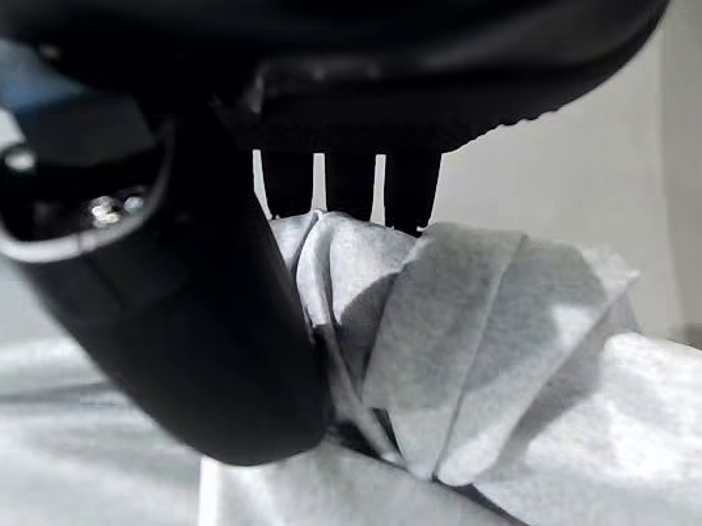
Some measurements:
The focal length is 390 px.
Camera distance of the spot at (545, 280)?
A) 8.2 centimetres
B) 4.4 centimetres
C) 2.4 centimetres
A) 8.2 centimetres
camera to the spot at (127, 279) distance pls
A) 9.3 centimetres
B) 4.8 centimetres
B) 4.8 centimetres
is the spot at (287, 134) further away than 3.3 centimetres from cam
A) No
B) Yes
B) Yes
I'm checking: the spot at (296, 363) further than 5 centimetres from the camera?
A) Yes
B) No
A) Yes
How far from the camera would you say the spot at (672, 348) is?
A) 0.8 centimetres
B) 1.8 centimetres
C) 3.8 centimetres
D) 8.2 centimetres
D) 8.2 centimetres
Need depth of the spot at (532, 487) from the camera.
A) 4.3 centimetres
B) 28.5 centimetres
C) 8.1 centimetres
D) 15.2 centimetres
C) 8.1 centimetres
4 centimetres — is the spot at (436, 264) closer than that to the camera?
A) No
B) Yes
A) No
